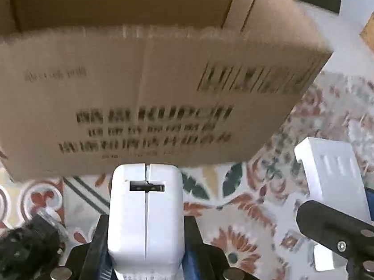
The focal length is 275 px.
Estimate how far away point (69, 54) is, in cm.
12.2
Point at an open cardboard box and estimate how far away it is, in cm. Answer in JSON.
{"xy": [136, 92], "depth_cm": 15.4}
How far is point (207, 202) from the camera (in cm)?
24.4
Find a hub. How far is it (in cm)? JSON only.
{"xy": [333, 172], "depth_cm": 13.5}
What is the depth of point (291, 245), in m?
0.229
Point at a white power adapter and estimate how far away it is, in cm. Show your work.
Pixel: (144, 213)
Endpoints: (108, 223), (183, 225)
Apparent span = √((183 - 108)² + (225 - 223)²) = 75 px
Actual span ≈ 2.9 cm
Depth = focal length · actual span / apparent span = 275 · 2.9 / 75 = 10.6 cm
